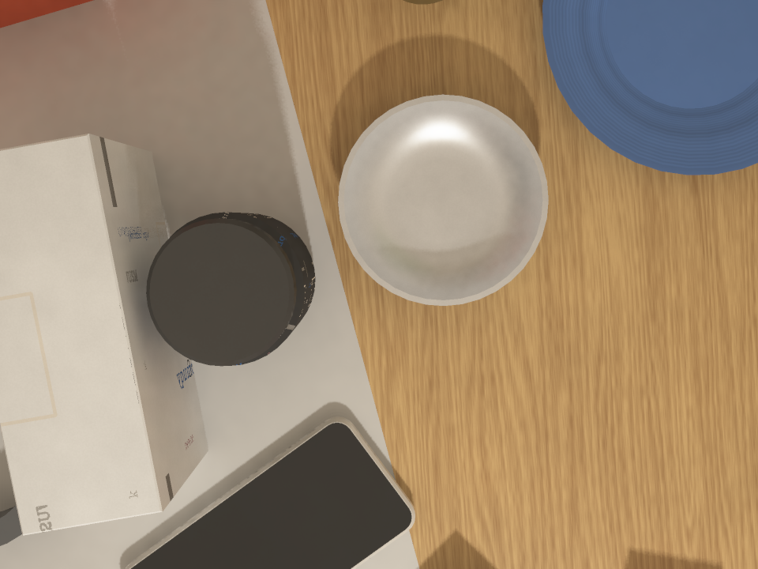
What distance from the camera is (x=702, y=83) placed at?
480 millimetres

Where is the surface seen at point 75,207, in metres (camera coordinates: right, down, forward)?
(-0.129, -0.033, 0.384)

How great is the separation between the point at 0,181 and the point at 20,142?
11.4 centimetres

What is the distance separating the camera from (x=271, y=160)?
19.18 inches

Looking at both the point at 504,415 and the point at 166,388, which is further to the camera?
the point at 504,415

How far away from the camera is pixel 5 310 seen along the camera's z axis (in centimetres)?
38.7

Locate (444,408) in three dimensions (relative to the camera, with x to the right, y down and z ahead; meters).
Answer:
(0.036, 0.068, 0.497)

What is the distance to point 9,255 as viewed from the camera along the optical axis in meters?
0.385

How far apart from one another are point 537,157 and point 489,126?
0.030 meters

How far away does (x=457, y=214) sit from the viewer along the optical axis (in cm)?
48.5

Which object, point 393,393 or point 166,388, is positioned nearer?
point 166,388

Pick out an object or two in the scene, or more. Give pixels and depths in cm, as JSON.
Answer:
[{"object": "box", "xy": [88, 339], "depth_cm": 38.8}]

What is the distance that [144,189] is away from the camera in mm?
457

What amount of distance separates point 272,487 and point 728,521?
0.833ft

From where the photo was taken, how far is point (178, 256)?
0.395m

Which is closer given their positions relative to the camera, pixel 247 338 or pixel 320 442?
pixel 247 338

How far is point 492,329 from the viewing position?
494 mm

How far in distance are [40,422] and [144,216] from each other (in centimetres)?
11.5
